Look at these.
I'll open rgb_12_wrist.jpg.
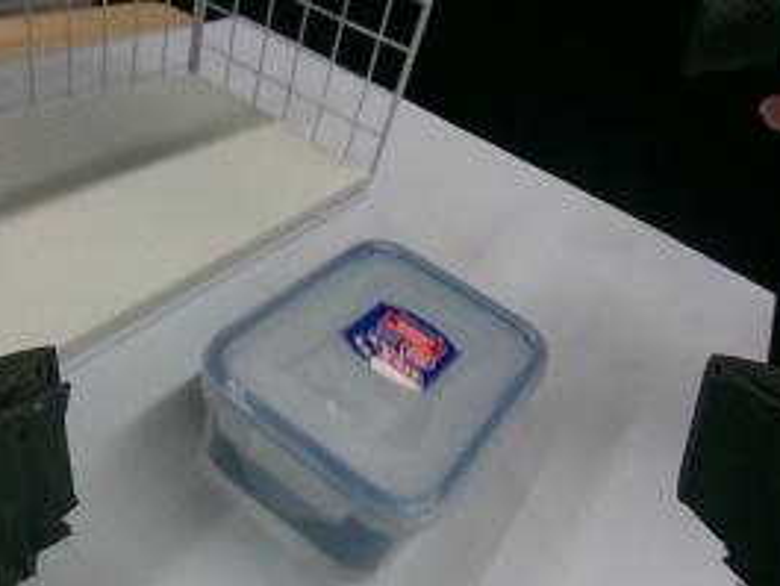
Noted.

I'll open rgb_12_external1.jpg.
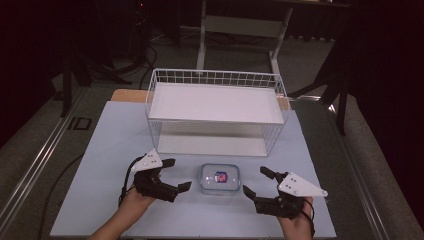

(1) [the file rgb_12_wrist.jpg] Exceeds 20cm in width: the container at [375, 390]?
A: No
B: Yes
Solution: A
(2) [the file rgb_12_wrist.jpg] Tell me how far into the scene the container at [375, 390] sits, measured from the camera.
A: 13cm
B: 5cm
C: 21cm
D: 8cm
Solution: C
